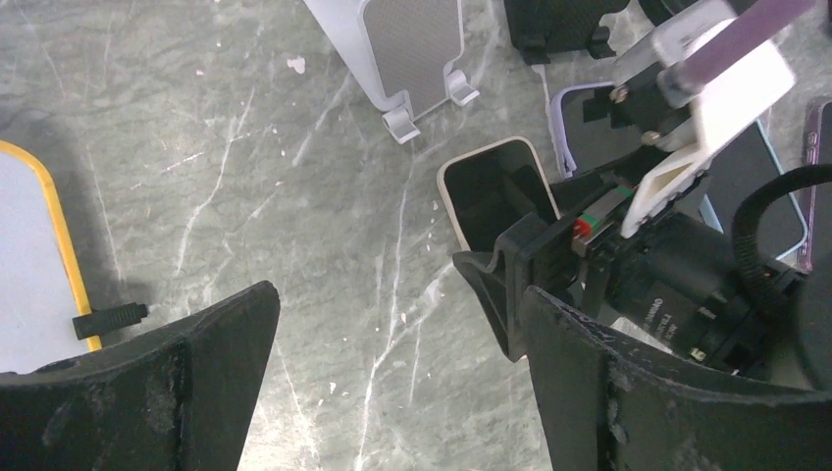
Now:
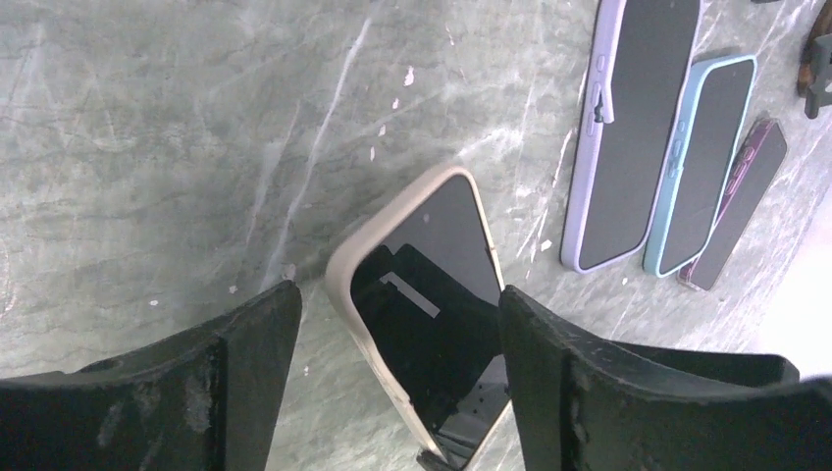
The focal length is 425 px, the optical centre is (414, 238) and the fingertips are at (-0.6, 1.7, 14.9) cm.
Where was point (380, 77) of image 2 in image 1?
[419, 211]
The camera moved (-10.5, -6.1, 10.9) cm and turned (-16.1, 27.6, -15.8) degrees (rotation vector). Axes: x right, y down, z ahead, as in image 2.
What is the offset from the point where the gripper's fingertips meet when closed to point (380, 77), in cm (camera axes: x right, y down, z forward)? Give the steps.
In image 1: (419, 211)
Lens distortion: small
Corrected for the turn = (419, 211) rotated by (16.1, -27.6, 15.8) degrees = (221, 44)
Shift in x = 221 - 380 = -159 px
Pixels from centre = 221 - 414 = -193 px
Depth = (focal length * move right - pixels from centre * move ahead) / shift = (425 * (-10.5) - (-193) * 10.9) / (-159) = (-4462.5 - (-2103.7)) / (-159) = -2358.8 / (-159) = 14.8 cm
Right of the camera = (x - centre x) * depth / focal length = (380 - 414) * 14.8 / 425 = -1.2 cm
Down from the camera = (y - centre y) * depth / focal length = (77 - 238) * 14.8 / 425 = -5.6 cm
From the fingertips = (right, down, depth) - fingertips = (-1.2, -5.6, 14.8) - (-0.6, 1.7, 14.9) = (-0.6, -7.3, -0.1) cm
Between the fingers? no
